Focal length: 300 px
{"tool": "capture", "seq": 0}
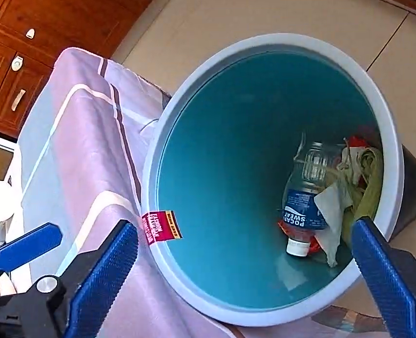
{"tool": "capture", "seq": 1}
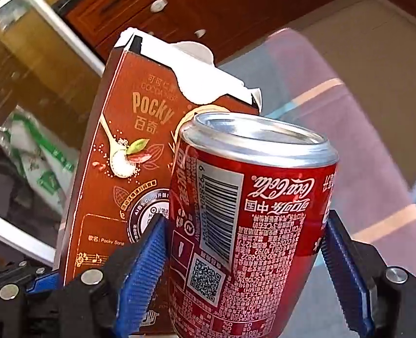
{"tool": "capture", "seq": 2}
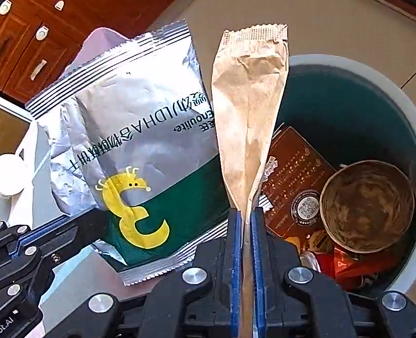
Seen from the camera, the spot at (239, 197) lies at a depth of 121 millimetres.
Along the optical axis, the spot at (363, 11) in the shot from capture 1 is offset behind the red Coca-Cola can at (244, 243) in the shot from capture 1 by 1013 millimetres.
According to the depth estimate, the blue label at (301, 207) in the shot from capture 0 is 371 millimetres from the camera.
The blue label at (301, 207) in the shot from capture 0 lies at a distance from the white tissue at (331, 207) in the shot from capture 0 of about 43 millimetres.
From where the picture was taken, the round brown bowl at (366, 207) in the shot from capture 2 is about 298 millimetres away.
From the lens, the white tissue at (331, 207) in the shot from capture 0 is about 336 millimetres away.
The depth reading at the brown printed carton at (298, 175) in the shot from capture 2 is 308 millimetres.
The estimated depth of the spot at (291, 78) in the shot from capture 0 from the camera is 256 millimetres.
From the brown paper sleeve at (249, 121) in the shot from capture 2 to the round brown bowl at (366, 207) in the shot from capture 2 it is 240 millimetres.
